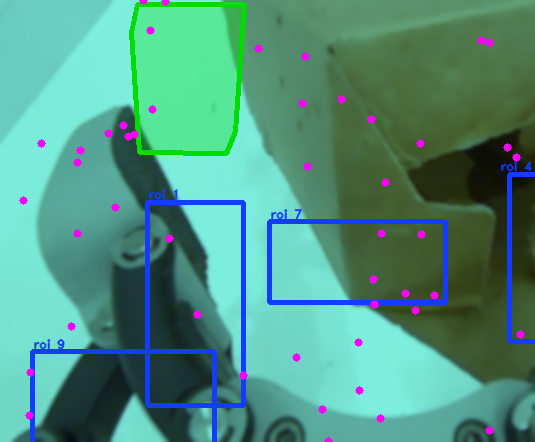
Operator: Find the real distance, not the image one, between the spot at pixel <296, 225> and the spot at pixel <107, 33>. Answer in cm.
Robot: 27.4 centimetres
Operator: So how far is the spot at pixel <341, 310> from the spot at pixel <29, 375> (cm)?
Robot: 26.2 centimetres
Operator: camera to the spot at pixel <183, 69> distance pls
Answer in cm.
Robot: 46.0 centimetres
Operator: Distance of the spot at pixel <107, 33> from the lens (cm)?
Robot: 46.9 centimetres
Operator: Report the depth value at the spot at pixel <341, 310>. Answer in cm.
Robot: 42.6 centimetres
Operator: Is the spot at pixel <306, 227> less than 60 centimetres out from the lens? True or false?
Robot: true
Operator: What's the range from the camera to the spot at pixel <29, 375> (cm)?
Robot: 43.8 centimetres
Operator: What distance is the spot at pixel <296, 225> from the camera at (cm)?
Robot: 43.7 centimetres
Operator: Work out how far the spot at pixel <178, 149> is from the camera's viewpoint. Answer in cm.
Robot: 45.2 centimetres
